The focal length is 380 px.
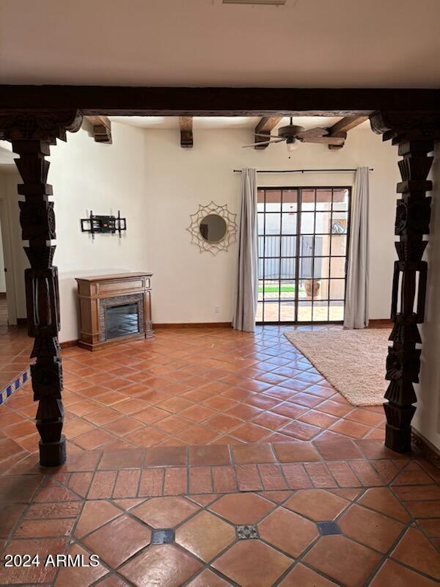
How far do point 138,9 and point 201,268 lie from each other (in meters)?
5.00

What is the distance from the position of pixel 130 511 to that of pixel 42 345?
110 centimetres

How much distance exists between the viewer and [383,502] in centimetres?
213

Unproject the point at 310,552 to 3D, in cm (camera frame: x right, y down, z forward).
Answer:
(42, 121, 179)

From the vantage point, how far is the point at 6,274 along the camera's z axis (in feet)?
20.7

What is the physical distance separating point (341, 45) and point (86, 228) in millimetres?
4510

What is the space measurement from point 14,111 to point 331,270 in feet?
18.1

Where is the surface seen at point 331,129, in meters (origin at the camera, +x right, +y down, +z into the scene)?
(1.76, -2.58, 6.05)

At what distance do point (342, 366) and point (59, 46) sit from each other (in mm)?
3984

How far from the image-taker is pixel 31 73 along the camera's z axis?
78.7 inches

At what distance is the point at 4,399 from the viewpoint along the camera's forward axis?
11.7 feet

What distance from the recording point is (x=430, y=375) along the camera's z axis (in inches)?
100

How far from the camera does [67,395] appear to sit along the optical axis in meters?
3.65

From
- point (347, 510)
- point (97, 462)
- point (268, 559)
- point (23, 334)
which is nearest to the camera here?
point (268, 559)

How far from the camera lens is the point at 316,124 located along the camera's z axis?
5.87m

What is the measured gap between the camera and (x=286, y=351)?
5102mm

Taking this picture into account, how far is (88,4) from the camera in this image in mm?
1433

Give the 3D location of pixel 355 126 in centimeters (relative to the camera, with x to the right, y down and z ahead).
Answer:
(201, -247, 570)

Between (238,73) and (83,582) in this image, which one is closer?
(83,582)

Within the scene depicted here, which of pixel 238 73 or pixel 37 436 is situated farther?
pixel 37 436

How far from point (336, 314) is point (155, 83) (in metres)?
5.49

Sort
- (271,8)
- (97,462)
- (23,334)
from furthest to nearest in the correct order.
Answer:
1. (23,334)
2. (97,462)
3. (271,8)

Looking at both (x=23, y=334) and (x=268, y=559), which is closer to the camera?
(x=268, y=559)
